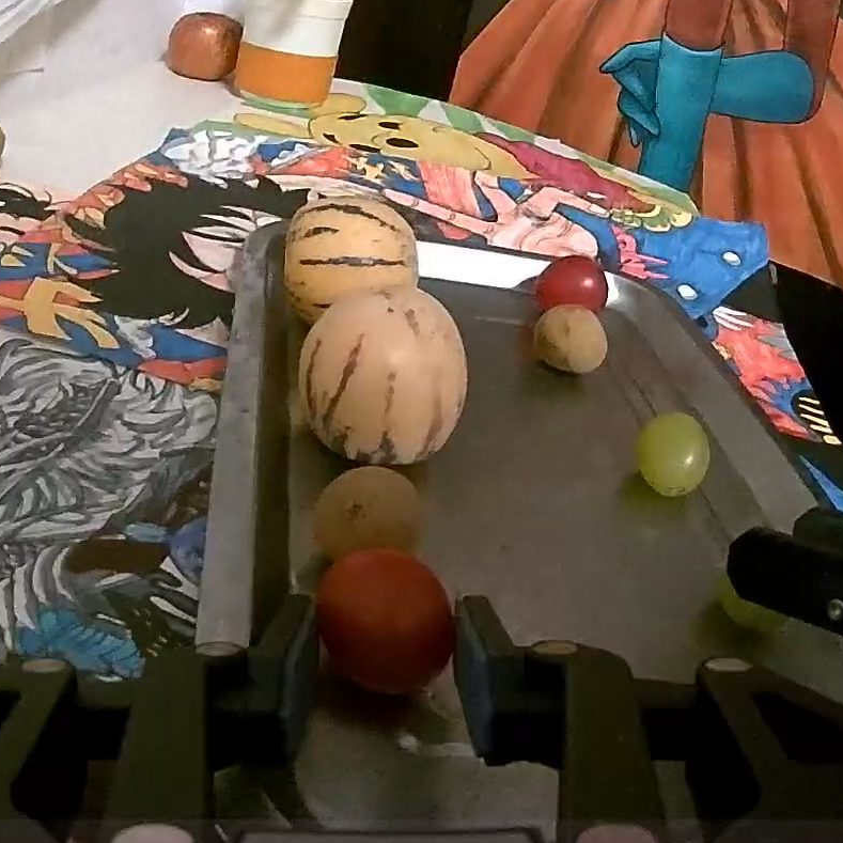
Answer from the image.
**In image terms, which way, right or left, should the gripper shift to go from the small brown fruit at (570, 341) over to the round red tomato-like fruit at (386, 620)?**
left

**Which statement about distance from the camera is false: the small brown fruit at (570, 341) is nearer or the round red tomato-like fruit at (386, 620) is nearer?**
the small brown fruit is nearer

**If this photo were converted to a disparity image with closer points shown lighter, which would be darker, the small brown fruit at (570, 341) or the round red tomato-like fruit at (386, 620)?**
the small brown fruit

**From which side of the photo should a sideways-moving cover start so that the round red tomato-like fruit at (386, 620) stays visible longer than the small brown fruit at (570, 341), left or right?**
right

